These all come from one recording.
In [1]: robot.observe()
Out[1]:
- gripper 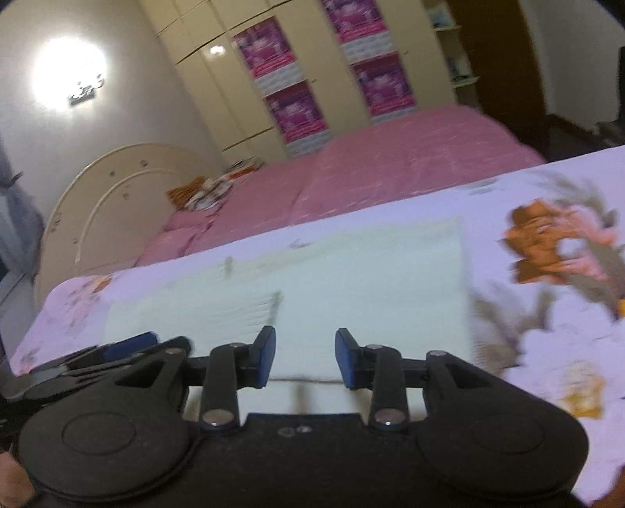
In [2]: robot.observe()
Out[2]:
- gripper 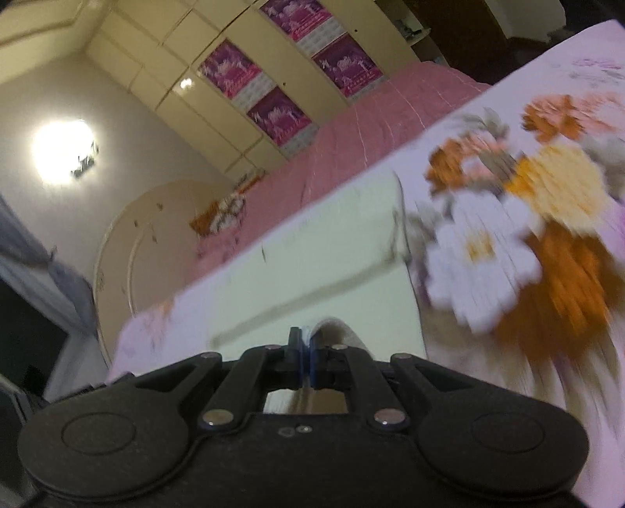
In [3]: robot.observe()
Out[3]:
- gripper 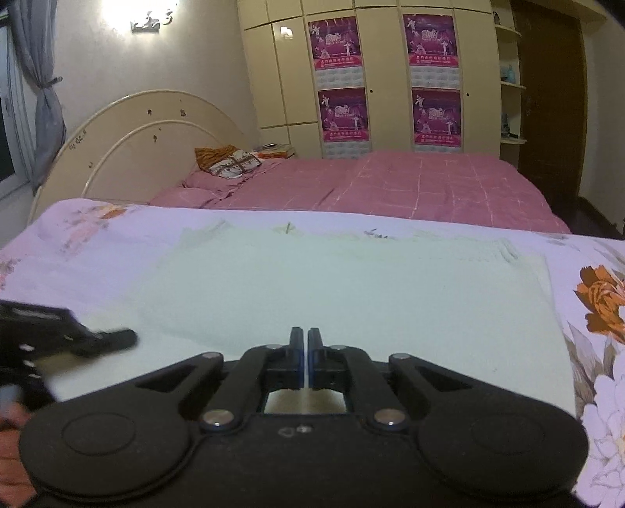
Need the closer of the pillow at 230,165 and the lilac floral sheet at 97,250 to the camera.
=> lilac floral sheet
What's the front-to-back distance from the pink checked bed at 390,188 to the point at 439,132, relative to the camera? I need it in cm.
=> 80.0
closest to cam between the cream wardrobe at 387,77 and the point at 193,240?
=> point at 193,240
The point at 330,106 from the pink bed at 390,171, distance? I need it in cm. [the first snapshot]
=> 137.7
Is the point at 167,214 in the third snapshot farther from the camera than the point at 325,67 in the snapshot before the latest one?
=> no
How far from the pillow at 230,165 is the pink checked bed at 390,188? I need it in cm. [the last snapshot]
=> 102.8
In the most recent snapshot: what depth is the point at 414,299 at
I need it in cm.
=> 18.8
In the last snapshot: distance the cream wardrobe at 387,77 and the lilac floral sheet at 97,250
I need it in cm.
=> 221.3
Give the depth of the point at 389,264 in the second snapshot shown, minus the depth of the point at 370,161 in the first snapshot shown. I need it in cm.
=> -87.0
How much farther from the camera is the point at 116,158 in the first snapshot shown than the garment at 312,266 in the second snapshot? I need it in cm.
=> 95.6
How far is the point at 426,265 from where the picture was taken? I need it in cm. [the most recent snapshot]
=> 21.8
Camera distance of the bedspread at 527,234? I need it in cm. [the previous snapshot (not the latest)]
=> 20.2
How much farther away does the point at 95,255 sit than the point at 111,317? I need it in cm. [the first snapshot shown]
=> 75.5
